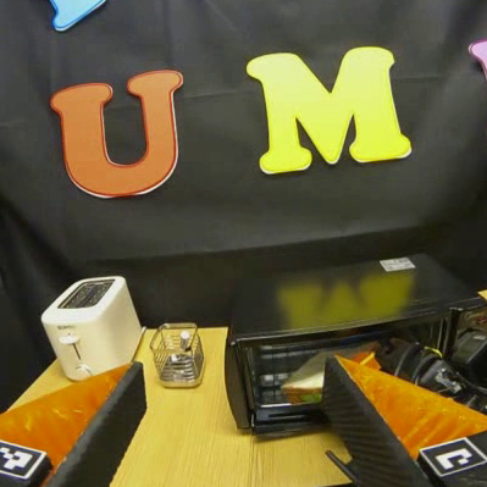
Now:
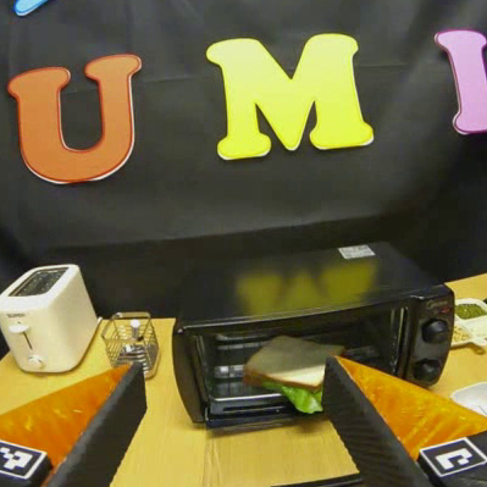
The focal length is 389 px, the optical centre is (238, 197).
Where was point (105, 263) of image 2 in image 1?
[151, 275]
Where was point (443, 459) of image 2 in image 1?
on the gripper
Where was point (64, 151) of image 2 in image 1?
[108, 166]
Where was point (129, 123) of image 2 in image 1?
[173, 138]
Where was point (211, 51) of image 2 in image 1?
[251, 66]
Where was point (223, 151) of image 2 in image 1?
[266, 166]
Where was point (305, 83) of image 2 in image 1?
[344, 97]
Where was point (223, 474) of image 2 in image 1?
[268, 476]
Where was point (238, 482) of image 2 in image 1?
[282, 484]
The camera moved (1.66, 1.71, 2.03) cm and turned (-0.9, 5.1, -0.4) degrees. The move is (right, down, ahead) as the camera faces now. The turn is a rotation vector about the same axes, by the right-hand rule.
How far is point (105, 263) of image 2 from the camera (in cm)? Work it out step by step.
Same point in image 1: (151, 275)
Lens distortion: too large to triangulate
Estimated depth ≈ 75.8 cm
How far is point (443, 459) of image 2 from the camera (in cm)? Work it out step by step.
Same point in image 1: it moves with the camera, so can't triangulate
Estimated depth ≈ 6.1 cm
